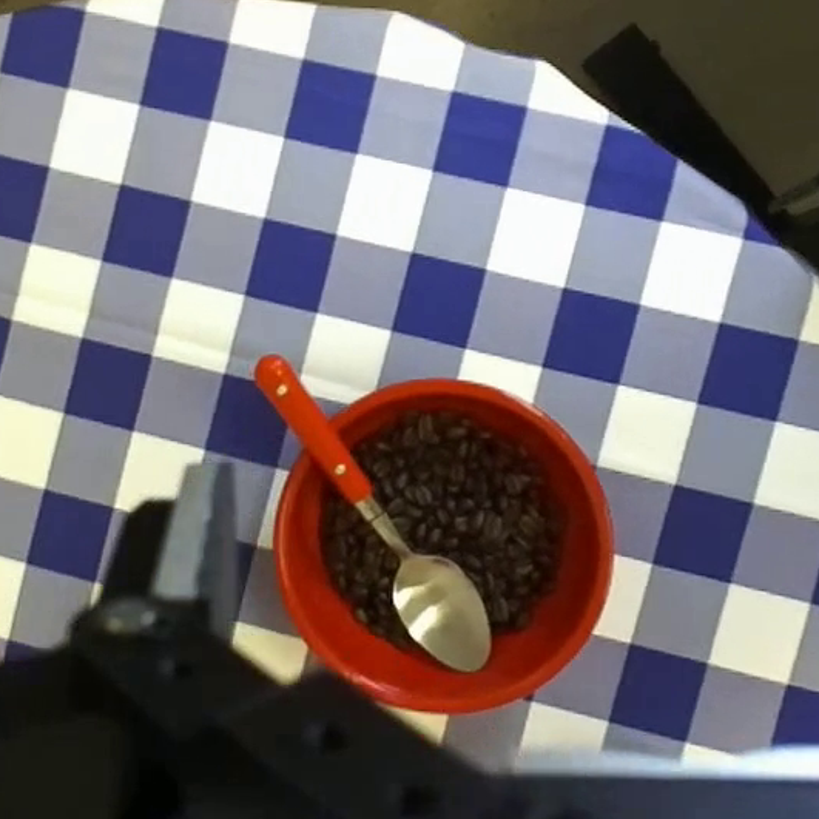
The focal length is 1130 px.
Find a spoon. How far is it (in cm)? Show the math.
Pixel: (438, 602)
Edge pixels: (314, 399), (477, 668)
Size in the image = √((477 − 314)² + (668 − 399)²) = 315 px
True size ≈ 16.4 cm
Depth = focal length × true size / size in the image = 1130 × 16.4 / 315 = 58.8 cm
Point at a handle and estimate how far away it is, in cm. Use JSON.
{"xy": [281, 386], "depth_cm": 52.9}
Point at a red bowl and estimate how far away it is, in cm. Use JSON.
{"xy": [404, 679], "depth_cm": 58.0}
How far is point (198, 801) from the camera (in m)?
0.101
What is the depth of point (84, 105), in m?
0.626
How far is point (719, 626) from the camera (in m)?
0.591
